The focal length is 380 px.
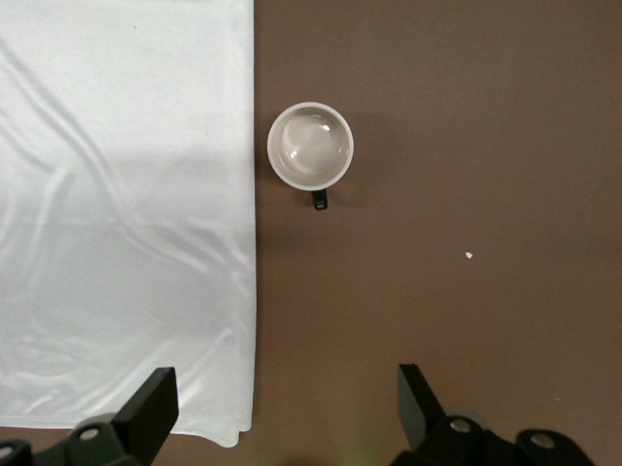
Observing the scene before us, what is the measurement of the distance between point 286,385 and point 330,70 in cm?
47.7

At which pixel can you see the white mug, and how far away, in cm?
(309, 149), 49.2 cm

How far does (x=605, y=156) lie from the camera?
1.587 ft

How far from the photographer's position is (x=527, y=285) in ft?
1.776

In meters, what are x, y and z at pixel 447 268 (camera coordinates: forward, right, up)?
(0.538, 0.192, -0.049)

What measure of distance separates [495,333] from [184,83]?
564mm

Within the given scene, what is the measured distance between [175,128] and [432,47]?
34.1 cm

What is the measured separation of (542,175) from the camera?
494 mm

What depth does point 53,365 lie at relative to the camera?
60.9cm

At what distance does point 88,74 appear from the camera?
0.475m

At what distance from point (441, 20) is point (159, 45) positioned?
1.130ft

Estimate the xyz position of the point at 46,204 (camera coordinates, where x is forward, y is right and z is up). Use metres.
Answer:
(0.528, -0.379, 0.043)

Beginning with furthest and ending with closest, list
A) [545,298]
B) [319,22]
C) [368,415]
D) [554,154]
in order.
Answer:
[368,415] → [545,298] → [554,154] → [319,22]

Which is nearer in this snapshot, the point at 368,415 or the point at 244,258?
the point at 244,258

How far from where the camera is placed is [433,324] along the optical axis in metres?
0.566

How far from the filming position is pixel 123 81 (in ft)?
1.563

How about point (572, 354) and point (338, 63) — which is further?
point (572, 354)

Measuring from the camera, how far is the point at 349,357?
58.9cm
